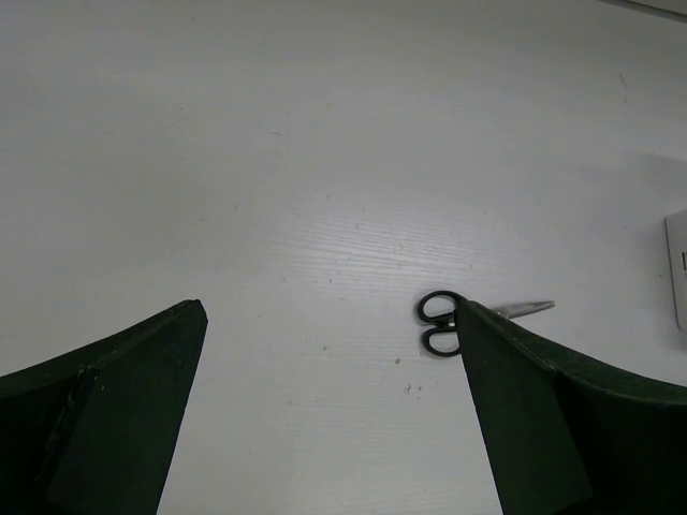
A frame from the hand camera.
[INFO] fingertips to the scissors located at (444,322) along approach axis: 0.13 m.
[INFO] the scissors located at (444,322) L/R: Right.
